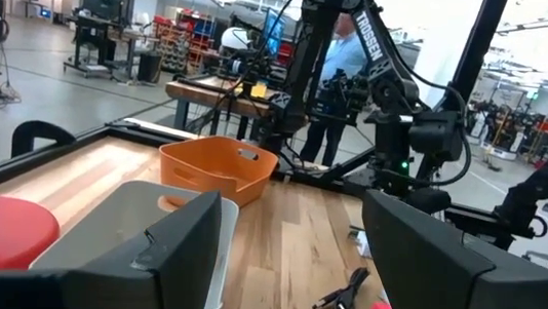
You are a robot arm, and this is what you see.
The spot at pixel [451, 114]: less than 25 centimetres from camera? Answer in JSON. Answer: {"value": false}
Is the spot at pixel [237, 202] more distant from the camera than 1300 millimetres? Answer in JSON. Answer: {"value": false}
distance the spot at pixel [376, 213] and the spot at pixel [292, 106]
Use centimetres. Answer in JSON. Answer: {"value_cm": 64.5}
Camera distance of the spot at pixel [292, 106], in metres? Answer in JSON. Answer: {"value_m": 0.730}
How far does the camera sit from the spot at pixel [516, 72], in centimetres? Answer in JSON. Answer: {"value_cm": 406.8}
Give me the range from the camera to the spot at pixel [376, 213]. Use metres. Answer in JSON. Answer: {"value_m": 0.096}
